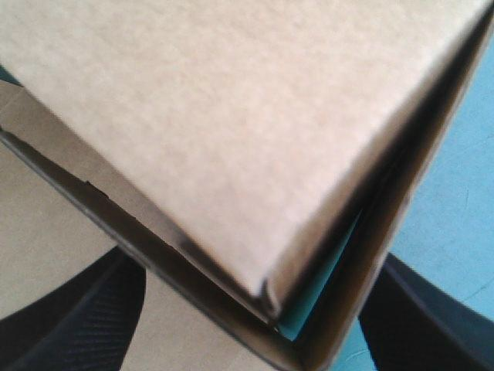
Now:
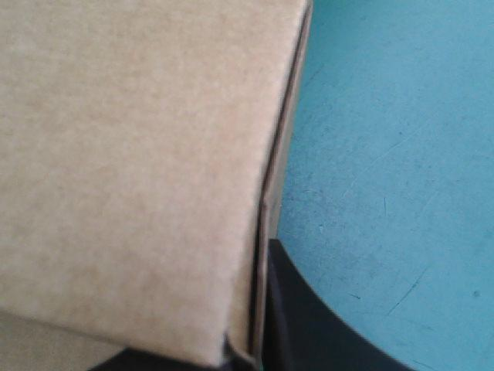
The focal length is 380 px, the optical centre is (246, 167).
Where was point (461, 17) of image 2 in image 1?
out of view
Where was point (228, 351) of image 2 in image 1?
on the gripper
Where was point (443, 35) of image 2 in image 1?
out of view
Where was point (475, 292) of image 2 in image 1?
out of view
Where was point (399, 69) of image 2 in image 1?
out of view
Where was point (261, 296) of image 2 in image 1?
on the gripper
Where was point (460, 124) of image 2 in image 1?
out of view
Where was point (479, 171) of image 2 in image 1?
out of view
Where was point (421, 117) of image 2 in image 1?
out of view
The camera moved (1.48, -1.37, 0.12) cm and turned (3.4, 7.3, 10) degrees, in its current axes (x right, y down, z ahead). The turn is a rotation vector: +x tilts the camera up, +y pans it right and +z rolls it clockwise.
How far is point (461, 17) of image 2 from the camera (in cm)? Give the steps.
Same point in image 1: out of view, so can't triangulate
Estimated depth ~ 30.8 cm
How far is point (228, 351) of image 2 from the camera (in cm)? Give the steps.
Same point in image 1: it moves with the camera, so can't triangulate
Estimated depth ~ 6.5 cm
